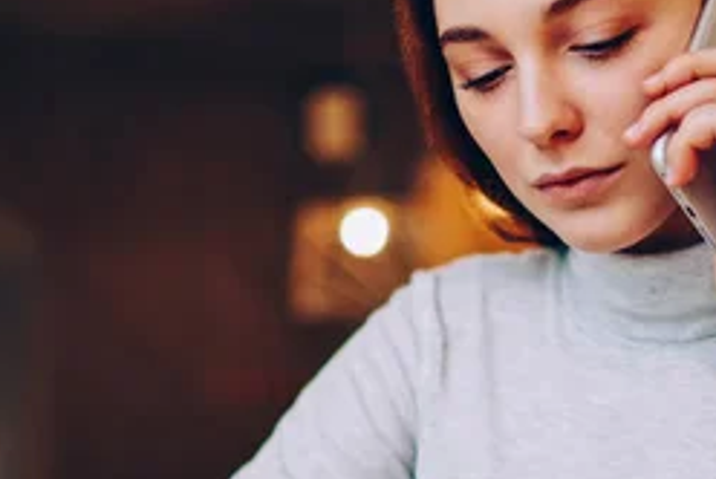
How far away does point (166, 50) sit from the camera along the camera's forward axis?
8495mm

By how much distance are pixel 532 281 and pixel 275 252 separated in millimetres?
7244

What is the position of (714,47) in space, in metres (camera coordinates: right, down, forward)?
(0.26, -0.14, 1.18)

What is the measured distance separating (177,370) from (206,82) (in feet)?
4.98

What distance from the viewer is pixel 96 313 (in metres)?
8.37

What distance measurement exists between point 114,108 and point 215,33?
0.65 m

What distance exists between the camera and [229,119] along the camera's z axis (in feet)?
28.5

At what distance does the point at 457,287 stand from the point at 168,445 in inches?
277

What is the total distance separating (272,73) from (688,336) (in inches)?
294

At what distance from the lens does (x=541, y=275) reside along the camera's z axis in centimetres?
154

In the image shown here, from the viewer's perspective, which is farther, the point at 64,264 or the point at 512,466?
the point at 64,264

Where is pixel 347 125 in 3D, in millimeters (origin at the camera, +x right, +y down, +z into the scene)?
(-50, -578, 8371)

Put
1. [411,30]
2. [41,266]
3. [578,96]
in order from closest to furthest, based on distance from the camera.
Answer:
[578,96], [411,30], [41,266]

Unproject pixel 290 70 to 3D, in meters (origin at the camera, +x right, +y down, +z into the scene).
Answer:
(-0.36, -0.89, 8.75)

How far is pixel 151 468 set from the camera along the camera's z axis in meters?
8.37

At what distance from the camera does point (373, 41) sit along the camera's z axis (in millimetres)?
8424

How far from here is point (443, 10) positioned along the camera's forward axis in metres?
1.33

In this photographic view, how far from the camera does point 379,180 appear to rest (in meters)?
8.74

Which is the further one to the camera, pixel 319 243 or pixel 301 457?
pixel 319 243

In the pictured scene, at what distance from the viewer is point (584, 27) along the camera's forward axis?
4.06 ft

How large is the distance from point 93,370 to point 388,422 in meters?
7.01

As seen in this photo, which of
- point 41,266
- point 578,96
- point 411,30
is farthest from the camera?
point 41,266

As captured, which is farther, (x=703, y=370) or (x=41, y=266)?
(x=41, y=266)
